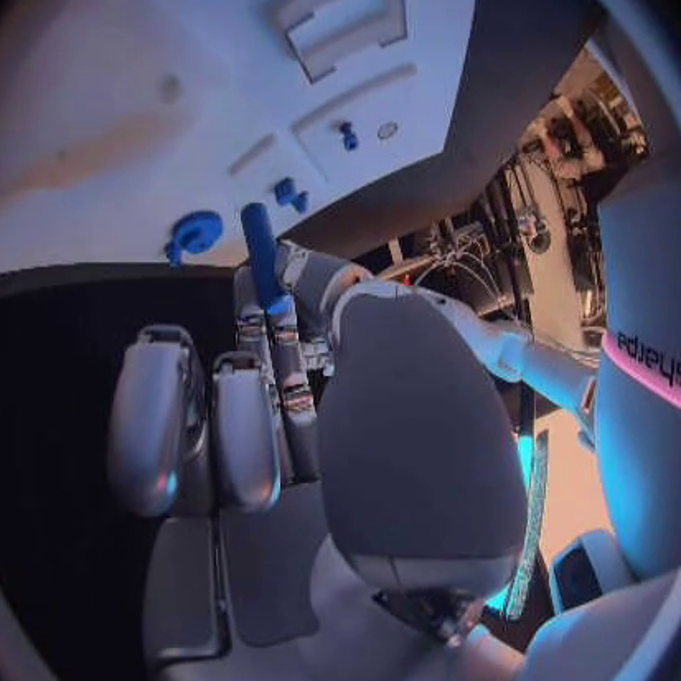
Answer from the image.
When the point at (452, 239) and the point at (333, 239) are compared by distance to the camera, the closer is the point at (333, 239).
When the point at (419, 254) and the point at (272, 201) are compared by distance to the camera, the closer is the point at (272, 201).
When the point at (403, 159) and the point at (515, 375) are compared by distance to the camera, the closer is the point at (403, 159).
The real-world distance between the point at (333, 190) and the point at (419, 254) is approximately 59.5in.
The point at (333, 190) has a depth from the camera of 10.9in.
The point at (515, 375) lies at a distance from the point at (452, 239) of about 38.3in.
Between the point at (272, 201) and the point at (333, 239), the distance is 9.9in.
